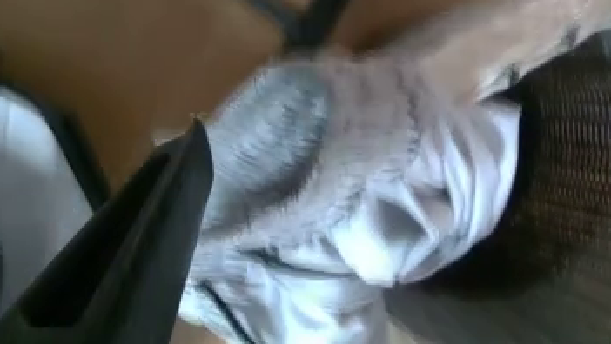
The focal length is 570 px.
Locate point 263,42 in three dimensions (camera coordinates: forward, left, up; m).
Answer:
(0.631, 0.043, 0.141)

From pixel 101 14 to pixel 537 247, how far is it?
1.773ft

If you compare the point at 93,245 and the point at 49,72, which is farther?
the point at 49,72

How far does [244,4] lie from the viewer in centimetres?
61.6

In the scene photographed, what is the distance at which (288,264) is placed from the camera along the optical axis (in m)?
0.279

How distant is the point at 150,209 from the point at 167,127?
515 millimetres

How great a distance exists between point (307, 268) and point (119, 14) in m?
0.424

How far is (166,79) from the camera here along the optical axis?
0.623 meters

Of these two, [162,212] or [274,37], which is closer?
[162,212]

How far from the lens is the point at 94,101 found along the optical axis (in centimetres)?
61.8

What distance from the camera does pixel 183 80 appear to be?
0.627m

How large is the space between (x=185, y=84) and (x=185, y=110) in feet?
0.093

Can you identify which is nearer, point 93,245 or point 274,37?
point 93,245

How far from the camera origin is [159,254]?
0.135 m

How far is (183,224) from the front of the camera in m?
0.152

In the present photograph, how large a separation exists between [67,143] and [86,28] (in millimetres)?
196

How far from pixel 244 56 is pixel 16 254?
29.6cm

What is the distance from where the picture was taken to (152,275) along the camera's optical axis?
131 mm

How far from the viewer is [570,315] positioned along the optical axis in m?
0.551

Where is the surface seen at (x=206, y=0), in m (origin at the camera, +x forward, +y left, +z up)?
(0.609, 0.100, 0.178)

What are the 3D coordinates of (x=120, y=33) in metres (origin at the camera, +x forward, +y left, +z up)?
(0.604, 0.183, 0.140)
